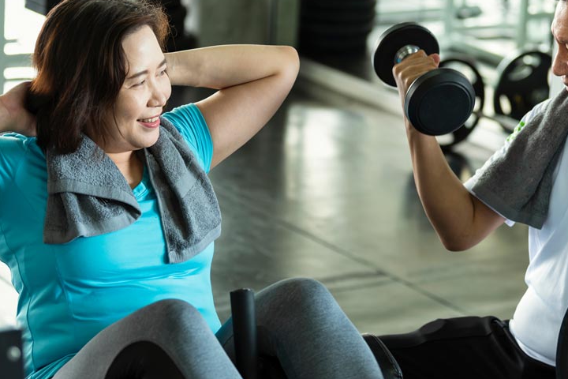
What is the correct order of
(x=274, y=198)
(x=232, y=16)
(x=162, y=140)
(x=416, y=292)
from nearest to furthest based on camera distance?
(x=162, y=140) < (x=416, y=292) < (x=274, y=198) < (x=232, y=16)

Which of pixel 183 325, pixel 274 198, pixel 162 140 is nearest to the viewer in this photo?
pixel 183 325

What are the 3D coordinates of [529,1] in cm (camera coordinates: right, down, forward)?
(104, -80, 543)

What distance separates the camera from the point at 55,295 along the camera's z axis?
186 cm

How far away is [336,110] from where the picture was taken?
202 inches

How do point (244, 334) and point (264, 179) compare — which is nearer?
point (244, 334)

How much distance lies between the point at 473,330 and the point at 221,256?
151 centimetres

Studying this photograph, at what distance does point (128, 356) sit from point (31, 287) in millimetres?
289

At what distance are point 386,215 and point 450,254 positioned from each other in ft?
1.16

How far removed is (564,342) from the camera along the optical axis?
1.66 meters

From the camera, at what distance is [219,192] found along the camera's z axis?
4.09 meters

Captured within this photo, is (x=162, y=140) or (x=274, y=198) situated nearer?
(x=162, y=140)

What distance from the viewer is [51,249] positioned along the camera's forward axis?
1841 mm

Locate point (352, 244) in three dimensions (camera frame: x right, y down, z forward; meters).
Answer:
(0.20, 0.16, 3.70)

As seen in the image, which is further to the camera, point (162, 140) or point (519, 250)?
point (519, 250)

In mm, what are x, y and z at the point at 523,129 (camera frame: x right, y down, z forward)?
(390, -98, 2086)

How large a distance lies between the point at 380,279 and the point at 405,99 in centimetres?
156

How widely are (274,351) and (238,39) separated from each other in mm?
3976

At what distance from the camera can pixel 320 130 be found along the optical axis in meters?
4.83

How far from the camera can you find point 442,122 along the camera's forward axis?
1.89m

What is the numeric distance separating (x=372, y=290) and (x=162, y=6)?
1.45 m

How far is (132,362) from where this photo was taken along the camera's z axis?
165cm

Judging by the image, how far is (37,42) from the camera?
1.90 m
